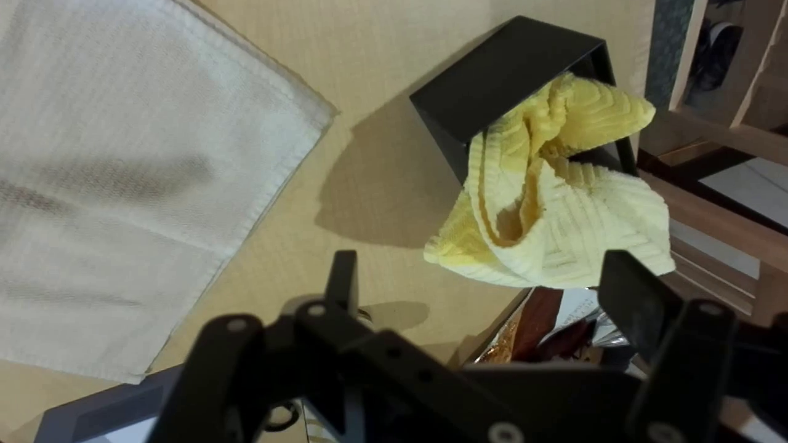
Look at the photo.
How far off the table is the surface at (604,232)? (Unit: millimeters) Its height is 158 mm.
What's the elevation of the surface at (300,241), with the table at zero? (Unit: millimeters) It's 0 mm up.
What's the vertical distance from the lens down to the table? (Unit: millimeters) It's 375 mm up.
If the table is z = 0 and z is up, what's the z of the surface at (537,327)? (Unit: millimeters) It's 42 mm up.
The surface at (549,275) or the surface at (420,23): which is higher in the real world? It's the surface at (549,275).
